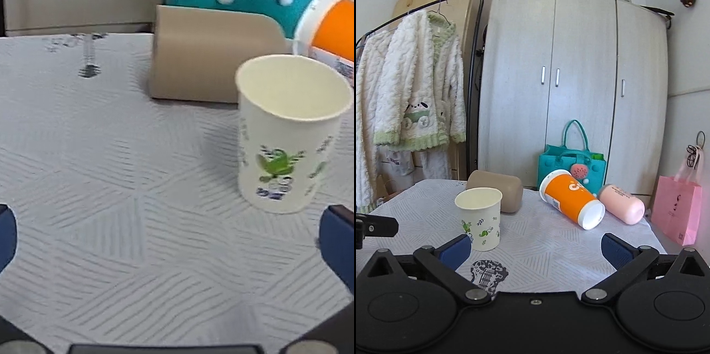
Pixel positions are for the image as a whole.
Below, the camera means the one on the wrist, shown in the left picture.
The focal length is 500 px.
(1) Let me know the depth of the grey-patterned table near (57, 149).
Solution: Roughly 33.8 centimeters.
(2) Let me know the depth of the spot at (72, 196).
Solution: Roughly 30.1 centimeters.
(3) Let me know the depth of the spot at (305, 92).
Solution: Roughly 27.9 centimeters.
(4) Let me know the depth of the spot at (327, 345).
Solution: Roughly 6.6 centimeters.
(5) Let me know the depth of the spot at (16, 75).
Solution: Roughly 41.7 centimeters.
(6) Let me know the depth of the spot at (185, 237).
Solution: Roughly 28.3 centimeters.
